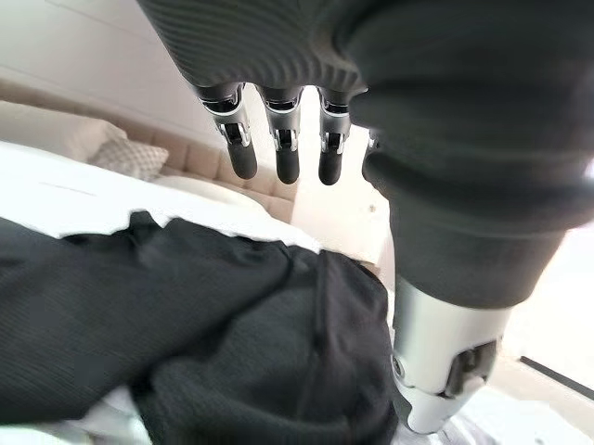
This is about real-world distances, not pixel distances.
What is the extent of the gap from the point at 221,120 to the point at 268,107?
29 millimetres

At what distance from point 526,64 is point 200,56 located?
2.96 inches

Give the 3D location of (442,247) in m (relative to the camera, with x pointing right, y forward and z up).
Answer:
(0.031, 0.065, -0.002)

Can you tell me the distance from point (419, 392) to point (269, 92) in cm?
13.6

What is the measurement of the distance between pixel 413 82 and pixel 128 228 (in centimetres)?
22.9

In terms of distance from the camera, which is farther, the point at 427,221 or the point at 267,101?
the point at 267,101

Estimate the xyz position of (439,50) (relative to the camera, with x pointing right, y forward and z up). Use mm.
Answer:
(22, 47, 31)

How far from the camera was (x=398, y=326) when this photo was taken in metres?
0.086

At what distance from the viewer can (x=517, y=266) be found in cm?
6.2

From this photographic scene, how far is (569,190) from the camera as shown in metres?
0.053

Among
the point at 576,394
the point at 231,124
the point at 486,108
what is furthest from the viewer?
the point at 576,394

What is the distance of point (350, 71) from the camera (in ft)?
0.245

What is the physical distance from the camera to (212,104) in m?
0.126

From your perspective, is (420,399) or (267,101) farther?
(267,101)

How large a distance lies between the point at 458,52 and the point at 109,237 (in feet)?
0.733

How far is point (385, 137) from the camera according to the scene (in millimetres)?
63

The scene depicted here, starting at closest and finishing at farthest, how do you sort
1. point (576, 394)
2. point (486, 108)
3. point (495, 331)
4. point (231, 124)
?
point (486, 108), point (495, 331), point (231, 124), point (576, 394)

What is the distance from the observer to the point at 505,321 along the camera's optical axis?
7.1 cm

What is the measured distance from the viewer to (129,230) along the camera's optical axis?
220 millimetres

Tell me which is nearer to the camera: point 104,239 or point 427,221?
point 427,221

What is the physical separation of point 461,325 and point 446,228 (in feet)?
0.088

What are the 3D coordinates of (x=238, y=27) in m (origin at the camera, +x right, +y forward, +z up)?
(-0.015, 0.068, 0.050)

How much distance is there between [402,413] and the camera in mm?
93
